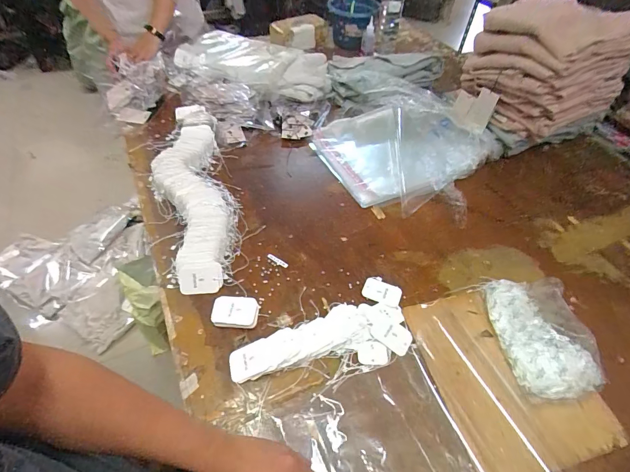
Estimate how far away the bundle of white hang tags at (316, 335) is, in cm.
59.0
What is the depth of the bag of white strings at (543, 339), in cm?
57.9
